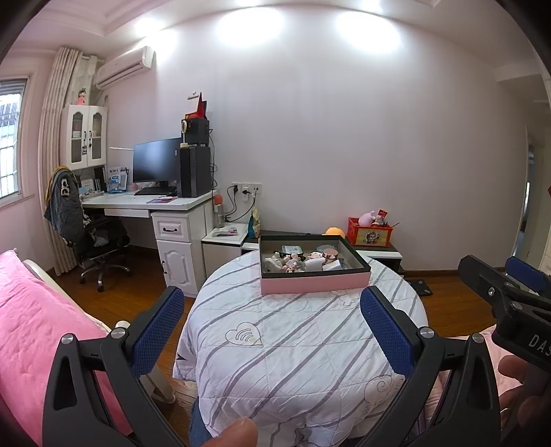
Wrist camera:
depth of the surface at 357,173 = 157 centimeters.
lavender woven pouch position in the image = Not found.
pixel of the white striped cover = 303,347
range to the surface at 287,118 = 151 centimeters.
